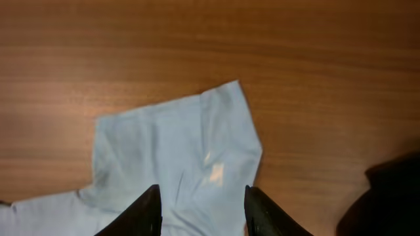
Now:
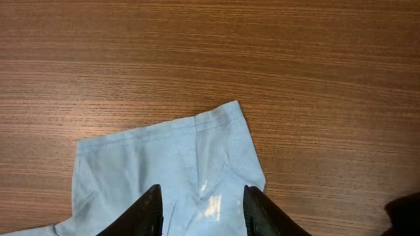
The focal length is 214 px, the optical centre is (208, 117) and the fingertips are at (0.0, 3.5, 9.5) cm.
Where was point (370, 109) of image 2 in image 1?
[355, 87]
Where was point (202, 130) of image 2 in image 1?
[206, 107]
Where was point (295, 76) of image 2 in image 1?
[289, 59]
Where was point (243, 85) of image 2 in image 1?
[242, 66]
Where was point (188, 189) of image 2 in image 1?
[194, 159]
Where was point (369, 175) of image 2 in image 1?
[351, 145]
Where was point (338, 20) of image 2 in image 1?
[331, 12]
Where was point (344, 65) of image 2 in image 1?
[333, 50]
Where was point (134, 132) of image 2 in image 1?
[146, 110]
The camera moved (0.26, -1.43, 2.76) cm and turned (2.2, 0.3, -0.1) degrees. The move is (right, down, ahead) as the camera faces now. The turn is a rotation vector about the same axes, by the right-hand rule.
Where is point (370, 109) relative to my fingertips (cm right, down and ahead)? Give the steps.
In image 1: (355, 87)
Lens distortion: small
With the camera's turn undone = (355, 87) rotated by (-2.2, -0.3, 0.1) degrees = (353, 96)
Parallax in x = 353 − 370 = -17 px
Pixels from centre = 353 − 208 = 145 px
Depth = (focal length × move right − pixels from centre × move ahead) / parallax = (214 × 0.26 − 145 × 2.76) / (-17) = (55.64 − 400.2) / (-17) = -344.56 / (-17) = 20.3 cm
Right of the camera ≈ 15.7 cm
Down from the camera ≈ -0.8 cm
From the fingertips = (right, down, depth) − fingertips = (15.7, -0.8, 20.3) − (0.0, 3.5, 9.5) = (15.7, -4.3, 10.8) cm
Would closing now pinch that exact spot? no
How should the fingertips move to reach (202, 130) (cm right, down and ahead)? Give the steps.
In image 1: (206, 107)
Lens distortion: small
With the camera's turn undone = (206, 107) rotated by (-2.2, -0.3, 0.1) degrees = (205, 115)
Parallax in y = 115 − 130 = -15 px
Pixels from centre = 115 − 117 = -2 px
Depth = (focal length × move down − pixels from centre × move ahead) / parallax = (214 × (-1.43) − (-2) × 2.76) / (-15) = (-306.02 − (-5.52)) / (-15) = -300.5 / (-15) = 20.0 cm
Right of the camera = (x − centre x) × depth / focal length = (202 − 208) × 20.0 / 214 = -0.6 cm
Down from the camera = (y − centre y) × depth / focal length = (130 − 117) × 20.0 / 214 = 1.2 cm
From the fingertips = (right, down, depth) − fingertips = (-0.6, 1.2, 20.0) − (0.0, 3.5, 9.5) = (-0.6, -2.3, 10.5) cm
Would closing now pinch that exact spot? no
